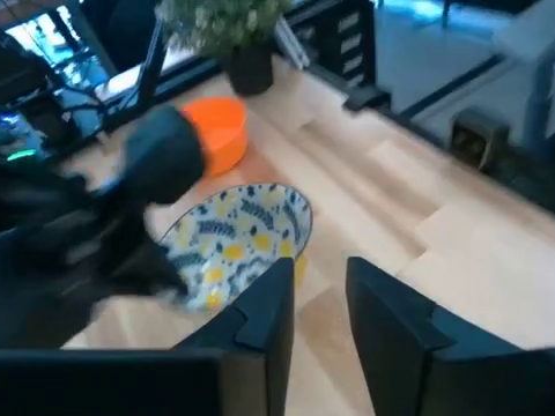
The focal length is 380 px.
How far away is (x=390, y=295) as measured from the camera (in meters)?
0.079

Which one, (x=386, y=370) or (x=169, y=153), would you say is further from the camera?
(x=169, y=153)

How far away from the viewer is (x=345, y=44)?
2.356ft

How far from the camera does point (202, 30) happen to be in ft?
1.421

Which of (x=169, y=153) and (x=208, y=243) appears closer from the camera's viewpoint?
(x=169, y=153)

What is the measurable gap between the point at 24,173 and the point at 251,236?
0.547 ft

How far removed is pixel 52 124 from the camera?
0.558 meters

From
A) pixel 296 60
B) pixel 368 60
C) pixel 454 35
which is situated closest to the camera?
pixel 296 60

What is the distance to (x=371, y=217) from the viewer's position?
14.19 inches

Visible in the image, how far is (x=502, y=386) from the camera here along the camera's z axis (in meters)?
0.040

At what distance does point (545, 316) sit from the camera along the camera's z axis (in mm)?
262

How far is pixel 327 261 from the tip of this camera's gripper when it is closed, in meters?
0.236

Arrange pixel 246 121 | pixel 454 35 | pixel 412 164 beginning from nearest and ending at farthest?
pixel 412 164
pixel 246 121
pixel 454 35

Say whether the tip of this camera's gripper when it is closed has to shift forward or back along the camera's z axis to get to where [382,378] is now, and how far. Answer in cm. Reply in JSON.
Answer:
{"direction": "back", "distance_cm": 3.2}

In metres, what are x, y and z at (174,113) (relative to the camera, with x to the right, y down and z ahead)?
(-0.058, -0.053, 0.213)

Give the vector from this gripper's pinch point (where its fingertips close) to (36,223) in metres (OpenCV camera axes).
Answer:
(-0.121, -0.013, 0.060)

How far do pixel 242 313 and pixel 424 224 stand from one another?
30.4 centimetres

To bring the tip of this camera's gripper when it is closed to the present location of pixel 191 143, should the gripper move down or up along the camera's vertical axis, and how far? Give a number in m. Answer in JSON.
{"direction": "up", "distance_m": 0.053}

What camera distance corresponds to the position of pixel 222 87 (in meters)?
0.604

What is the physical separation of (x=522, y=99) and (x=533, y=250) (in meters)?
1.675

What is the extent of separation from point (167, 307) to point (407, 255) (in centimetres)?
22.5

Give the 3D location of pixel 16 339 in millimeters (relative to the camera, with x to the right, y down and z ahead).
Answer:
(-104, 52, 150)

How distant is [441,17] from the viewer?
2.300m

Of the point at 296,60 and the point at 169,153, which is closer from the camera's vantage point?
the point at 169,153

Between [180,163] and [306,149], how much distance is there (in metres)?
0.274

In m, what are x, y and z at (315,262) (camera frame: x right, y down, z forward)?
(0.035, 0.051, 0.344)

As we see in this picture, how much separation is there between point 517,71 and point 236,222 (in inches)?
78.84
